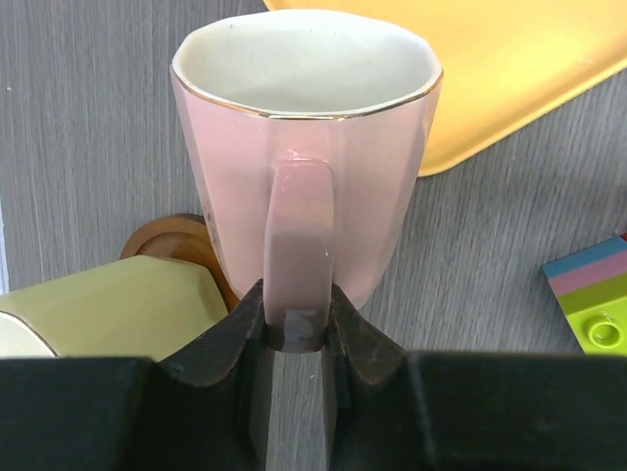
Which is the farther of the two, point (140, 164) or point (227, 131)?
point (140, 164)

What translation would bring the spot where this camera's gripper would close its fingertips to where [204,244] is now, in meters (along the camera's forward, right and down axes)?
(0.093, -0.057, -0.013)

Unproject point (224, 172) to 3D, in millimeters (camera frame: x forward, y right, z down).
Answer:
(120, -25, -18)

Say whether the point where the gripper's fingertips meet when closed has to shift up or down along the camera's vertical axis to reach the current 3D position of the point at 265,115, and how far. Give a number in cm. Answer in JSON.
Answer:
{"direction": "up", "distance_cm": 4.9}

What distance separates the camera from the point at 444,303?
211 mm

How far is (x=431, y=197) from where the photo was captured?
0.202 m

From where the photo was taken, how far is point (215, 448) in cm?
6.4

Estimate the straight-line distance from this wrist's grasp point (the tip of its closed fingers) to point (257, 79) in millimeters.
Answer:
75

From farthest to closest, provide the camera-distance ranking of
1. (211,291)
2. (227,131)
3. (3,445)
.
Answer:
(211,291), (227,131), (3,445)

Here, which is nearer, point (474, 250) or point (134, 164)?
point (474, 250)

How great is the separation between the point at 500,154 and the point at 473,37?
5.0cm

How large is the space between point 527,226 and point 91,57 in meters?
0.261

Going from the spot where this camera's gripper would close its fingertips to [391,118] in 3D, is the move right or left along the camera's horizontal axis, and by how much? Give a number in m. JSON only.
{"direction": "right", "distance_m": 0.026}

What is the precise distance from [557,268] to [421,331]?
0.232 feet

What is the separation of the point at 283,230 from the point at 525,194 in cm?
14.0

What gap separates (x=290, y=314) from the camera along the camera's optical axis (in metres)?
0.099

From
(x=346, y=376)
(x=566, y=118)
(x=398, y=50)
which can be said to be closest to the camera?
(x=346, y=376)

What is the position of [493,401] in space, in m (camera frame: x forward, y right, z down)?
(0.032, 0.013, 0.012)

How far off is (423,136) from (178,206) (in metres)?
0.172

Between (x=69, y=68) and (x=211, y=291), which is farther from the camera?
(x=69, y=68)

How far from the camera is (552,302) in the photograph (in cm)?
19.4

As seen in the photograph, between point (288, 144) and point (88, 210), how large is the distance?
0.749ft

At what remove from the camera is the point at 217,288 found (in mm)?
239

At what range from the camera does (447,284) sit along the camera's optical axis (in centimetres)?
20.9

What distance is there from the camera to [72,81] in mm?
263

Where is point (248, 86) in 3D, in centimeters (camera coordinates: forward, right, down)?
(14.8, -2.3, -5.2)

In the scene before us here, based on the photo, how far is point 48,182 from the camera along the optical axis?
0.291 metres
